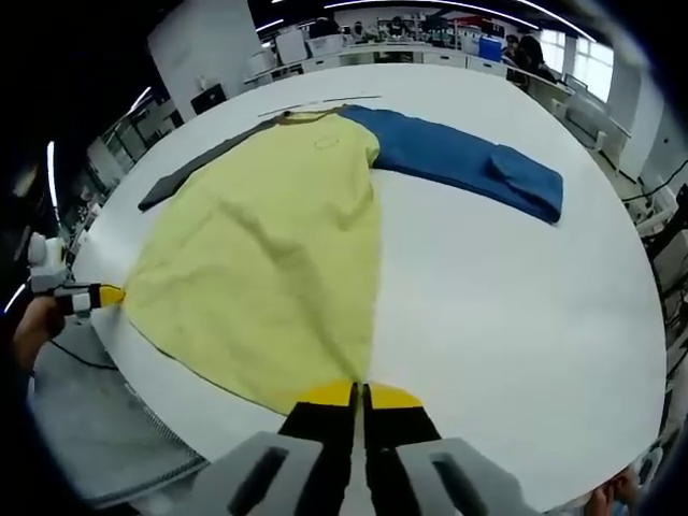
Question: Need depth of the surface at column 277, row 395 from the camera. Give it in cm. Return JSON.
Answer: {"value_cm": 11.5}

Question: Does the camera see the white table seen at column 516, row 301 from a shorter distance than the surface at column 388, row 167? Return JSON.
Answer: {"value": true}

Question: how much farther is the surface at column 310, row 149 compared to the surface at column 200, row 374
Give it in cm. Return JSON.
Answer: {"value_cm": 10.0}

Question: what is distance of the garment seen at column 269, row 258 to the camera
Give it in cm. Return JSON.
Answer: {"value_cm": 16.8}

Question: From where this photo was taken, how far away is the surface at column 353, row 377 in cm? Return JSON.
Answer: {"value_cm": 11.9}

Question: How distant is the garment seen at column 269, row 258 from the white table seen at column 516, row 301 in cm? Return JSON.
Answer: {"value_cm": 18.4}

